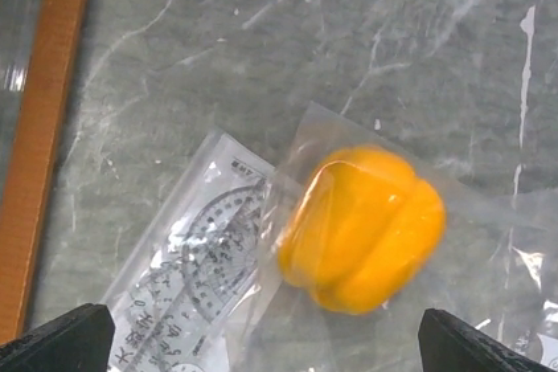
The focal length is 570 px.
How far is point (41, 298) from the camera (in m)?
0.310
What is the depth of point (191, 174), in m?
0.331
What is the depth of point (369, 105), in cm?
35.8
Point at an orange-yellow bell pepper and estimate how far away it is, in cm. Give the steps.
Position in the image: (360, 237)
Endpoints: (313, 297), (407, 163)
Apparent size = sqrt((407 - 313)^2 + (297 - 163)^2) = 164 px
Real size: about 8.3 cm
Distance = focal length * real size / apparent size = 570 * 8.3 / 164 = 28.8 cm
